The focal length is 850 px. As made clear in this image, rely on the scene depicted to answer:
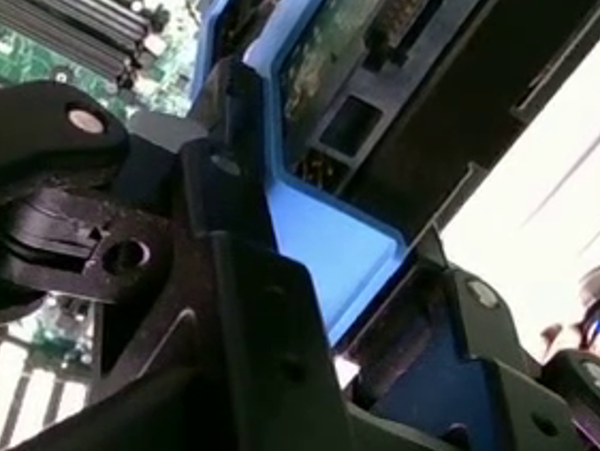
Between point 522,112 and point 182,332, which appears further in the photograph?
point 522,112

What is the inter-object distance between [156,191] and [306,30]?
0.055m

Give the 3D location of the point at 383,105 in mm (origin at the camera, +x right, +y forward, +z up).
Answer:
(13, 134, 19)

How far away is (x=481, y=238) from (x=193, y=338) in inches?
16.03

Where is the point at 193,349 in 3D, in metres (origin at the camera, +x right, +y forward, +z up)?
(-0.011, 0.090, -0.013)

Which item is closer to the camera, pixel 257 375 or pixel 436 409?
pixel 257 375

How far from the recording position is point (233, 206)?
0.110 meters

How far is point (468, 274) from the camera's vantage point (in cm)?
13.5

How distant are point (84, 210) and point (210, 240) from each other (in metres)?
0.018

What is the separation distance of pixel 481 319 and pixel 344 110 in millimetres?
39

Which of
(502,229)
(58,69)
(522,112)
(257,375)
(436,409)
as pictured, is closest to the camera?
(257,375)

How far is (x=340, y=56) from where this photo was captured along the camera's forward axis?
0.452 feet

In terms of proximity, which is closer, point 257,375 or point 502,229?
point 257,375

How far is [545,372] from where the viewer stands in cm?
12.6

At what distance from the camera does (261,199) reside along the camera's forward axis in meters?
0.114

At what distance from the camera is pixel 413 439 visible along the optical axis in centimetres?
9.5

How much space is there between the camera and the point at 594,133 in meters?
0.451

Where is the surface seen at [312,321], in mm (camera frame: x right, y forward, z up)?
(1, 92, -10)

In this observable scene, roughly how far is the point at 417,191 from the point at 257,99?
3.2cm

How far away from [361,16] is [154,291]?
0.057 meters

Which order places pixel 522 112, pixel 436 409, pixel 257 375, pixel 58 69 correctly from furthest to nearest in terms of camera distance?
pixel 58 69 > pixel 522 112 > pixel 436 409 > pixel 257 375

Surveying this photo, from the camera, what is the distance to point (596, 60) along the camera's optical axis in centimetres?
42.9

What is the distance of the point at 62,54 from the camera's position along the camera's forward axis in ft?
1.266
